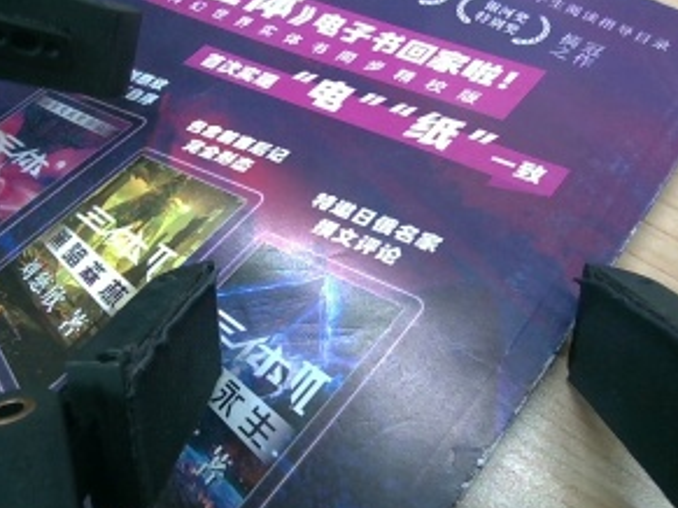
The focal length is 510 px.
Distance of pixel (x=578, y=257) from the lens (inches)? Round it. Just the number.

4

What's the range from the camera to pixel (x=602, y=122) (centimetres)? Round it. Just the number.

13

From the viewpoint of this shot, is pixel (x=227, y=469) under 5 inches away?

yes

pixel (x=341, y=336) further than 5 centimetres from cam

yes

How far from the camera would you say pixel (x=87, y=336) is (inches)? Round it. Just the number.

4

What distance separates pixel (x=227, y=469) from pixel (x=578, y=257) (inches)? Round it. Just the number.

3

